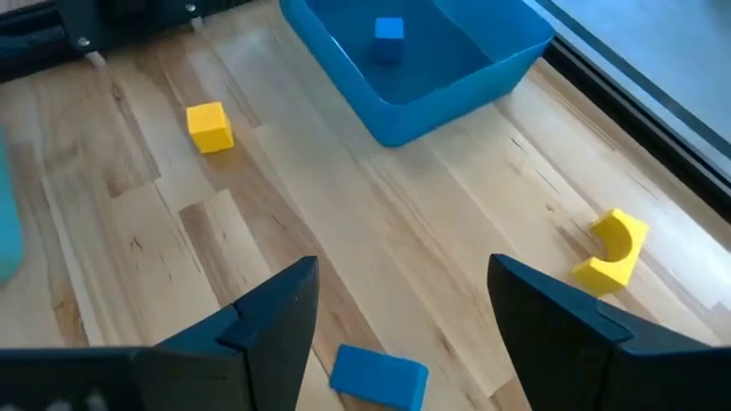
Pushing the blue block at (382,378) to the blue bin at (478,40) moves it, in depth from the camera, farther
The photo shows the blue bin at (478,40), relative to the yellow block at (209,125), on the right.
For the blue bin at (478,40) versus the yellow block at (209,125) in the camera frame, the vertical direction is up.
If the blue cube at (390,24) were picked up and set down at the yellow block at (209,125), it would have traveled across the image to the left.
